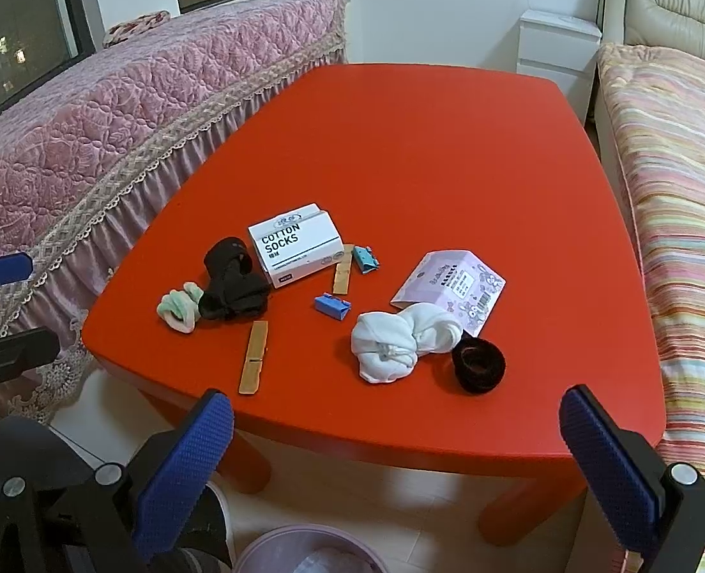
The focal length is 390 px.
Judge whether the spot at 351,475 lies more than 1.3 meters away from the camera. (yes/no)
no

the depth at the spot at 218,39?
Somewhere near 50 centimeters.

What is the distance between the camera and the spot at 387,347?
Approximately 25 centimeters.

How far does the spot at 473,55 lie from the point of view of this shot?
I'd estimate 175 centimeters.

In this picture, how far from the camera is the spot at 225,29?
51 centimeters, roughly.

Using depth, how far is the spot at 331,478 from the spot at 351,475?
4 centimeters

